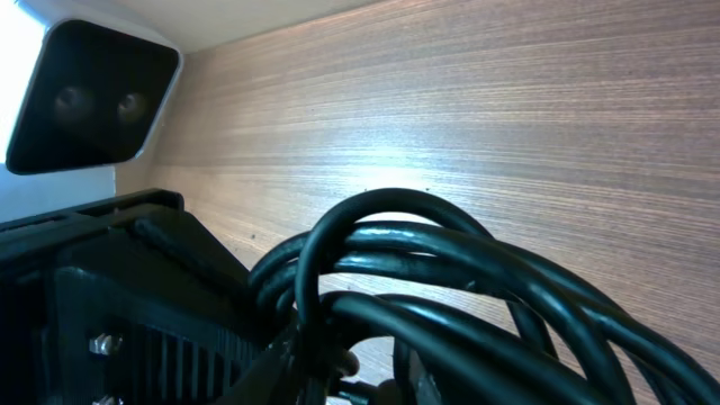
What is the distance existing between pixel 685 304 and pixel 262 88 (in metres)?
0.610

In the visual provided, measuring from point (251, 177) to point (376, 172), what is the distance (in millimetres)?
249

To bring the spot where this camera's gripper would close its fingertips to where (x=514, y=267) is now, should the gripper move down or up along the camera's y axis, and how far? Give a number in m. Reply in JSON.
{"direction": "up", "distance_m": 0.021}

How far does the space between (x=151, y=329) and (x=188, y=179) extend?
2.262 feet

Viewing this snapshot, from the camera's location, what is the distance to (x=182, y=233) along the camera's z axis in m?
0.123

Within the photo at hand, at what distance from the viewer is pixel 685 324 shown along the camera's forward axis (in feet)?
0.794

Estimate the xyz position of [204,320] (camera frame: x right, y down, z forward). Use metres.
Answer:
(-0.041, 0.032, 0.097)

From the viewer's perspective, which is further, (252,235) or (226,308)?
(252,235)

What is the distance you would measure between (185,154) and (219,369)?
0.746 metres

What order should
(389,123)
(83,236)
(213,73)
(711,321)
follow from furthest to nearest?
(213,73) > (389,123) > (711,321) > (83,236)

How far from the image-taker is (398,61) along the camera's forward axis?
0.455 m

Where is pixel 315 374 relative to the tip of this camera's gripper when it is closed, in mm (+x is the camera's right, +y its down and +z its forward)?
(-11, 11, 1)

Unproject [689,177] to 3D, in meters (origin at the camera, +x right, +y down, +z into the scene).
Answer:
(0.238, -0.018, 0.259)

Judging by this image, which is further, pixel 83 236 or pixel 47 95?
pixel 83 236

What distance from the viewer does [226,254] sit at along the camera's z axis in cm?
12.5

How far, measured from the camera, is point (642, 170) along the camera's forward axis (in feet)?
0.905

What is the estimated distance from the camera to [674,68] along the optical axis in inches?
10.98

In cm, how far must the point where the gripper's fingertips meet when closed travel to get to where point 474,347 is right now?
3.1

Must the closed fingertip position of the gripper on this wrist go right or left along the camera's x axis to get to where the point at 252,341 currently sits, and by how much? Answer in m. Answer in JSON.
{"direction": "left", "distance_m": 0.028}

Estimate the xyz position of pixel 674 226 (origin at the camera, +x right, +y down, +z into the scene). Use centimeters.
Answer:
(22.7, 1.8, 25.7)

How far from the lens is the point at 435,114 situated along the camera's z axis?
0.403m

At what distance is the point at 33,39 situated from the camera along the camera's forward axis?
7.3cm

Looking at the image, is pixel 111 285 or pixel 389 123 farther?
pixel 389 123

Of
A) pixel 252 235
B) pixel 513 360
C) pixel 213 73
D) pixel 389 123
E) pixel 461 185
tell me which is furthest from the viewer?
pixel 213 73

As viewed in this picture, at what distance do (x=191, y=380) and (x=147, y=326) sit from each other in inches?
0.79

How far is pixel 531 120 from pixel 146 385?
34.7 cm

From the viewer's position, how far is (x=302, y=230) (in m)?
0.489
